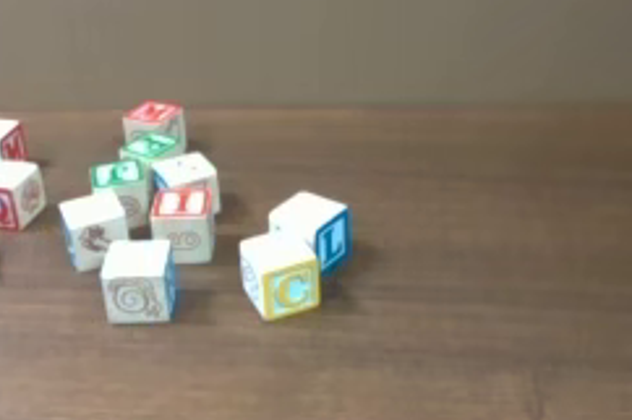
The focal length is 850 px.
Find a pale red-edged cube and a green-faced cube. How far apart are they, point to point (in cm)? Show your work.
Pale red-edged cube: pixel (6, 186), depth ≈ 48.7 cm
Green-faced cube: pixel (118, 178), depth ≈ 48.5 cm
Gap across the image ≈ 6.6 cm
Depth gap = 48.7 − 48.5 = 0.2 cm
Straight-line distance = √(gap across the image² + depth gap²) = √(6.6² + 0.2²) = 6.6 cm
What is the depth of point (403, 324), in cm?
40.2
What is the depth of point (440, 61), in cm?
61.8
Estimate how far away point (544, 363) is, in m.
0.371
